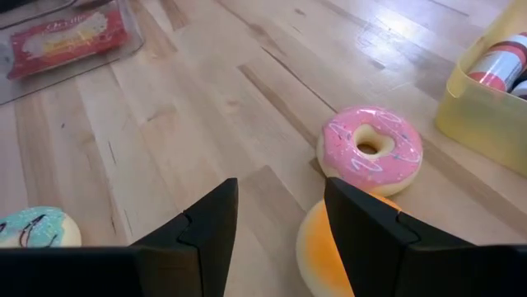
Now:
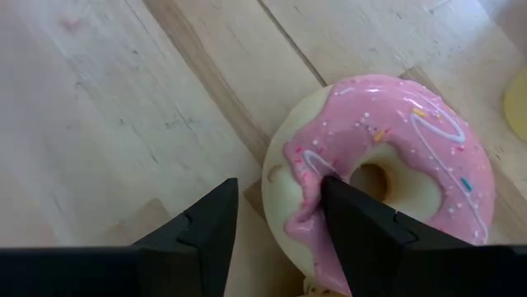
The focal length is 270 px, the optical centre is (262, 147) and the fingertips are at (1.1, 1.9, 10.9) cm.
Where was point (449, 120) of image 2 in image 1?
[393, 116]
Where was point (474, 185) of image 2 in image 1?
[408, 136]
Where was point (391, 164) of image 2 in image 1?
[373, 137]
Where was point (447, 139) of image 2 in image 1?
[393, 122]
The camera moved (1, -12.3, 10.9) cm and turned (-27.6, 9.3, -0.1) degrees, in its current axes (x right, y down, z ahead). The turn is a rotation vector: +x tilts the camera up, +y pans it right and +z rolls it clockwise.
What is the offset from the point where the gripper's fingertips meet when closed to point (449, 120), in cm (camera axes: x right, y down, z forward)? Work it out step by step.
In image 1: (393, 116)
Lens distortion: small
Corrected for the turn = (393, 116) rotated by (27.6, -9.3, 0.1) degrees = (361, -28)
Shift in y = -28 - 120 = -148 px
Pixels from centre = -28 - 147 = -175 px
Depth = (focal length * move down - pixels from centre * move ahead) / shift = (270 * (-12.3) - (-175) * 10.9) / (-148) = (-3321 - (-1907.5)) / (-148) = -1413.5 / (-148) = 9.6 cm
Right of the camera = (x - centre x) * depth / focal length = (449 - 262) * 9.6 / 270 = 6.6 cm
Down from the camera = (y - centre y) * depth / focal length = (120 - 147) * 9.6 / 270 = -1.0 cm
Offset = (right, down, depth) - fingertips = (6.6, -1.0, 9.6) - (1.1, 1.9, 10.9) = (5.5, -2.9, -1.3) cm
Between the fingers? no
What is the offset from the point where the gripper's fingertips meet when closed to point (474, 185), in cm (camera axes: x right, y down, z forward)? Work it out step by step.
In image 1: (408, 136)
Lens distortion: small
Corrected for the turn = (408, 136) rotated by (27.6, -9.3, 0.1) degrees = (371, -2)
Shift in y = -2 - 185 = -187 px
Pixels from centre = -2 - 147 = -149 px
Depth = (focal length * move down - pixels from centre * move ahead) / shift = (270 * (-12.3) - (-149) * 10.9) / (-187) = (-3321 - (-1624.1)) / (-187) = -1696.9 / (-187) = 9.1 cm
Right of the camera ~ 7.3 cm
Down from the camera ~ 1.3 cm
Offset = (right, down, depth) - fingertips = (7.3, 1.3, 9.1) - (1.1, 1.9, 10.9) = (6.2, -0.6, -1.8) cm
Between the fingers? no
